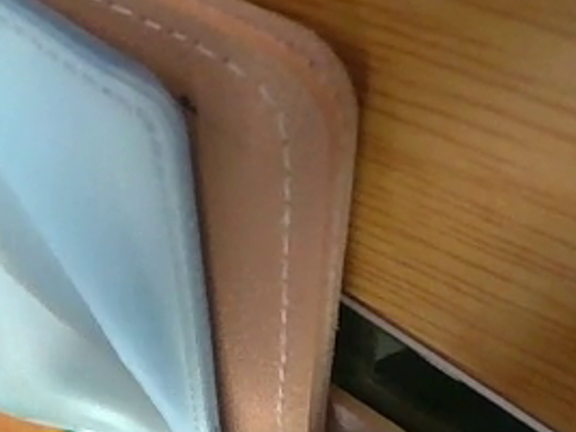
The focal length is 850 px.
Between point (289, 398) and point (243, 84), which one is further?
point (289, 398)

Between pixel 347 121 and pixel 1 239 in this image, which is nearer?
pixel 347 121

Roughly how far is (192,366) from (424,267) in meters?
0.03

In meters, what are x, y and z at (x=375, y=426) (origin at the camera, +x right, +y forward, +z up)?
(0.008, 0.079, -0.019)

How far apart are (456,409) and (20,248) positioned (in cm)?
4.9

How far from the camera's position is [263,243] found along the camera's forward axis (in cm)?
6.7

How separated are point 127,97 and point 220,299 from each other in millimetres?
22

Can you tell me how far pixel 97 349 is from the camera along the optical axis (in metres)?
0.10

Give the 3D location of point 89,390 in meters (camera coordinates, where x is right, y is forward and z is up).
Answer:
(-0.025, 0.105, -0.022)

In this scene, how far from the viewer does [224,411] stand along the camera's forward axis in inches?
3.47

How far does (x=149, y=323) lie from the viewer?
0.08 metres

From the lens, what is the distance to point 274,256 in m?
0.07

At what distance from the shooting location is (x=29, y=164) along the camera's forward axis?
7.9 centimetres

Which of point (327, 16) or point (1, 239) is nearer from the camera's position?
point (327, 16)

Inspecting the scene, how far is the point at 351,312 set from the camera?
73mm

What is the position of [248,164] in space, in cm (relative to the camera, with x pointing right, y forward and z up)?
(-0.3, 6.2, 0.4)

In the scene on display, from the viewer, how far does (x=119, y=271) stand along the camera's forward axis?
0.08 m

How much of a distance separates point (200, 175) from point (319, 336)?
0.02m

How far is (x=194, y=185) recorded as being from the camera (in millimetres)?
67

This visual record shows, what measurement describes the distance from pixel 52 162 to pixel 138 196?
11mm
